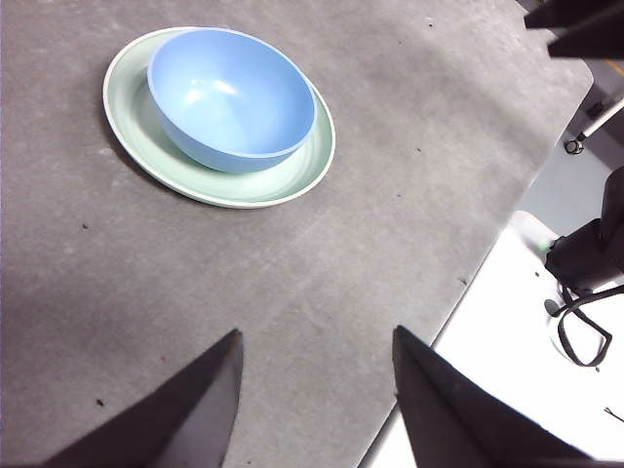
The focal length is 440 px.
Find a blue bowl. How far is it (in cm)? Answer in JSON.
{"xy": [237, 104], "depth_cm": 42.5}
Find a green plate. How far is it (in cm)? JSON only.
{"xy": [129, 104], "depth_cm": 36.9}
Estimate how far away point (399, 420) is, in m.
0.338
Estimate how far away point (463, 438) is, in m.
0.075
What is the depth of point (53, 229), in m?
0.305
